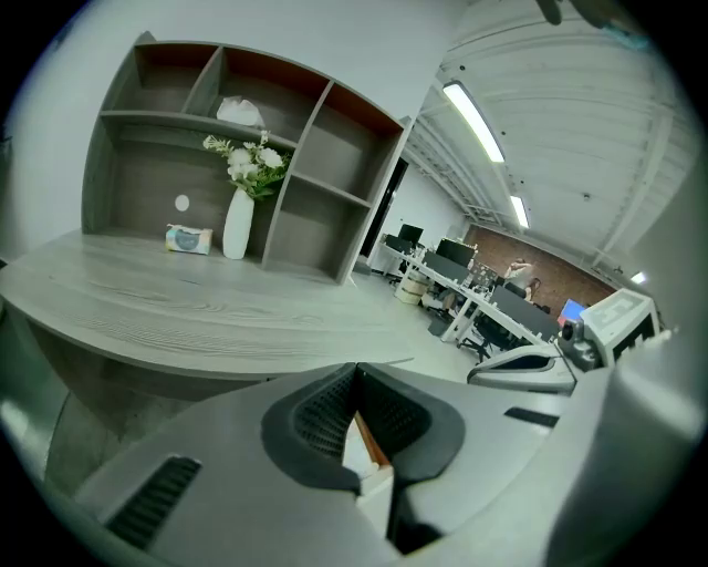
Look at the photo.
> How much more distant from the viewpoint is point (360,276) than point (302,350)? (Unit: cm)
312.3
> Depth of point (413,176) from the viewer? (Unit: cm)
331.7
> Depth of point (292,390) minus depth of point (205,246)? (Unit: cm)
-28.8
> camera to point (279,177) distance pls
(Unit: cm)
34.9
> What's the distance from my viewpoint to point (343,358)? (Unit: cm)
26.4
